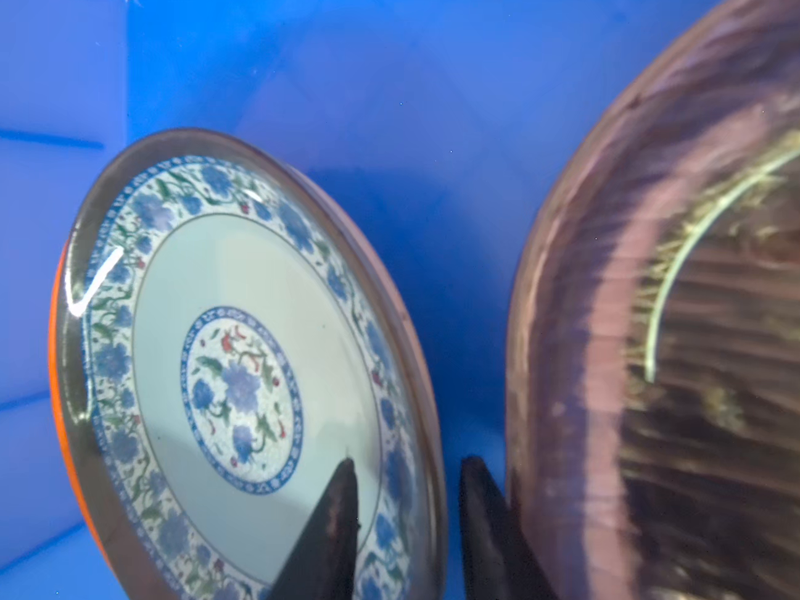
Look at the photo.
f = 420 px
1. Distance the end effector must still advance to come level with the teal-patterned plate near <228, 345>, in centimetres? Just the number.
3.9
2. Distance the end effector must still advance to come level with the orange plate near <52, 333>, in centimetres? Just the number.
5.6
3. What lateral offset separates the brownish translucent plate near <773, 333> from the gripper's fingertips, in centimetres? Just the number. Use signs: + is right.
6.1
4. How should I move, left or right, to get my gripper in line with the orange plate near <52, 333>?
left
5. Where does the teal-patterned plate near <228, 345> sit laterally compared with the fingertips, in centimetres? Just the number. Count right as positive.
-5.5
